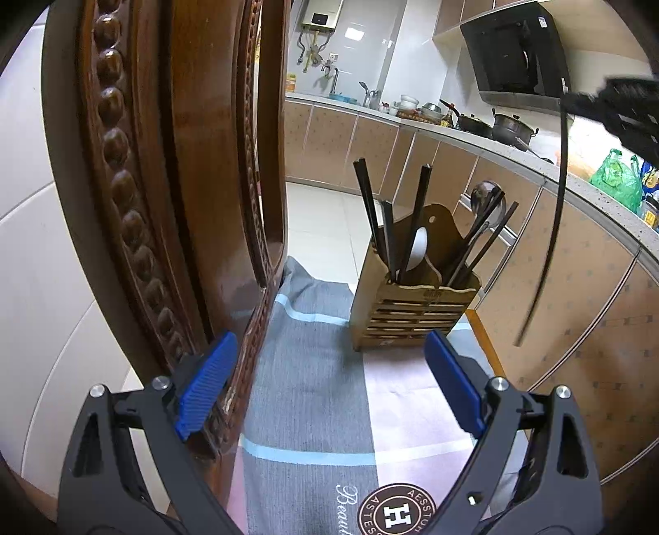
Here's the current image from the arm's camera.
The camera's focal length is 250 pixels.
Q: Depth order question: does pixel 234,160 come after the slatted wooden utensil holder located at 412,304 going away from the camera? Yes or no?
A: No.
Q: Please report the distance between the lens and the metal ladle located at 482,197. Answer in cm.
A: From the viewpoint of this photo, the metal ladle located at 482,197 is 30.3 cm away.
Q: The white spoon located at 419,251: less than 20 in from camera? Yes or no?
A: Yes.
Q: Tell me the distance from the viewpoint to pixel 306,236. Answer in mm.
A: Seen from the camera, pixel 306,236 lies at a depth of 1436 mm.
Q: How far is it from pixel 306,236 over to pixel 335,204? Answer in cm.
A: Between pixel 306,236 and pixel 335,204, the distance is 62.6 cm.
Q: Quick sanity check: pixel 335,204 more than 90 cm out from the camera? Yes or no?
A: Yes.
